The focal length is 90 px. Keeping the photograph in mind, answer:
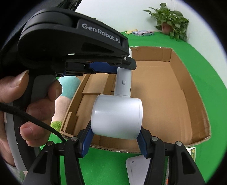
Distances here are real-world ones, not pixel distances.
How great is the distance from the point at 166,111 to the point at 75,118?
0.23 m

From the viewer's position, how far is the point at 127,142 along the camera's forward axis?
166 millimetres

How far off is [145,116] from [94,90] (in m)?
0.15

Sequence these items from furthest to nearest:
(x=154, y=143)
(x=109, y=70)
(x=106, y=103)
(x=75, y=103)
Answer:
(x=75, y=103) > (x=109, y=70) > (x=106, y=103) > (x=154, y=143)

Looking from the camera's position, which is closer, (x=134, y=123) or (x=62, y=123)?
(x=134, y=123)

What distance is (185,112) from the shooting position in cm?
16.3

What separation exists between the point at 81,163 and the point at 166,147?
205mm

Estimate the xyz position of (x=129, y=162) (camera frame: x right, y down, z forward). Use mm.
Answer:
(33, 135, 139)

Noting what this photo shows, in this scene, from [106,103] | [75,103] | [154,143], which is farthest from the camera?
[75,103]

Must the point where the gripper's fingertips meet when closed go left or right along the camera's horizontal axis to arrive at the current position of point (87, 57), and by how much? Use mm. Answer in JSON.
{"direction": "left", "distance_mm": 25}

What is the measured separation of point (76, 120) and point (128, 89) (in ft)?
0.52

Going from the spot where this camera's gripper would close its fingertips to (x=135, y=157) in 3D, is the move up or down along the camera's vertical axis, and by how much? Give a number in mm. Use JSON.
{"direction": "down", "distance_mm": 87}

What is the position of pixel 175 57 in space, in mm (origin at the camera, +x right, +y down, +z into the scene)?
(221, -142, 220)

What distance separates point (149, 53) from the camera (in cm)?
28.2

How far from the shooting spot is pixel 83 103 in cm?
22.7

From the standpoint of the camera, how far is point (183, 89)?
19.8cm

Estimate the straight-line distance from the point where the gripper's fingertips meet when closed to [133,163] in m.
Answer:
0.11

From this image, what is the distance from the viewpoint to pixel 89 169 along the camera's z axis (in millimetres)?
150

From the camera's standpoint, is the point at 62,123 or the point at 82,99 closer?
the point at 62,123

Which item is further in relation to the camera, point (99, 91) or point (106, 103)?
point (99, 91)

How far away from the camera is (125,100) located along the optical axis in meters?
0.10

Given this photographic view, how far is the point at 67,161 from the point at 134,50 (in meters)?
0.35

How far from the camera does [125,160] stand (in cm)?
15.2

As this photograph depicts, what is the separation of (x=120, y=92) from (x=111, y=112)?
35 millimetres

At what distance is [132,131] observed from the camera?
0.09m

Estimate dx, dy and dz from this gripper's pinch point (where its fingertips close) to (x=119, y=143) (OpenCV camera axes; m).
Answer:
(0.013, 0.063, 0.038)

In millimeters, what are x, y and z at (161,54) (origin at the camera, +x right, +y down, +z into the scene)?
(188, -167, 268)
